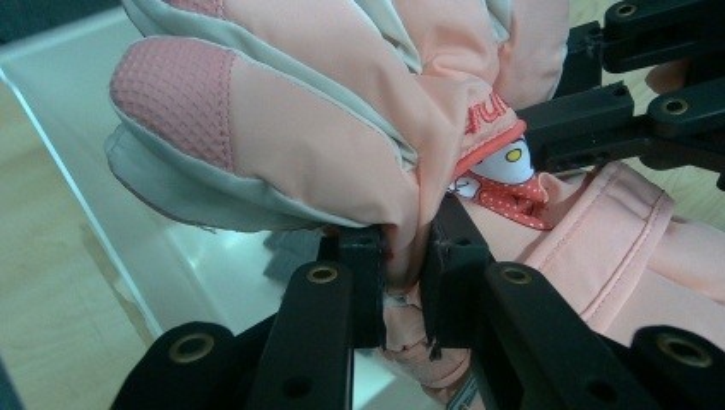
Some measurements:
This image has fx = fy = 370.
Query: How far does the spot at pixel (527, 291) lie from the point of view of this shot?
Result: The spot at pixel (527, 291) sits about 6.5 centimeters away.
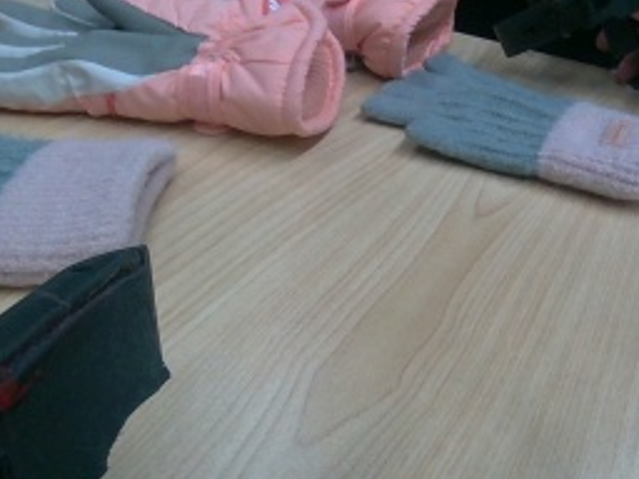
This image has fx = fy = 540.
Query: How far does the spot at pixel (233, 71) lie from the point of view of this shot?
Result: The spot at pixel (233, 71) sits about 24.9 centimeters away.
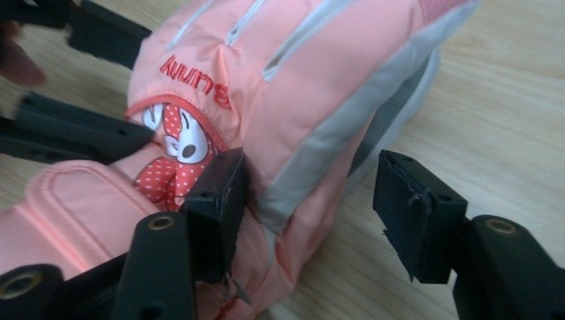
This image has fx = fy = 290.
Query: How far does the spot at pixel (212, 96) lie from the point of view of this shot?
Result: The spot at pixel (212, 96) sits about 9.3 centimeters away.
